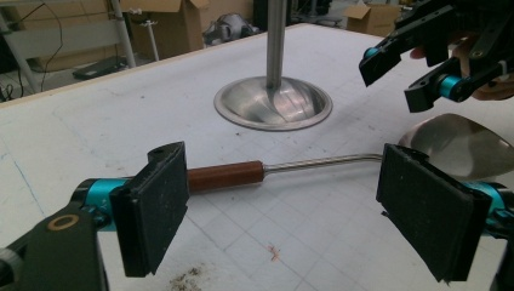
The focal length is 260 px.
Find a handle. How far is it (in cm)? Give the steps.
Position in the image: (209, 178)
Edge pixels: (224, 166), (227, 186)
Apparent size = √((227 - 224)² + (186 - 166)²) = 20 px
Physical size ≈ 1.6 cm
Depth = focal length · physical size / apparent size = 260 · 1.6 / 20 = 20.8 cm
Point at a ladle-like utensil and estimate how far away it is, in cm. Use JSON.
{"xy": [466, 149], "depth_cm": 23.1}
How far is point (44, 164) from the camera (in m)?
0.238
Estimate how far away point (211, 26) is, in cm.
257.8
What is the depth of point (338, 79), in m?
0.417
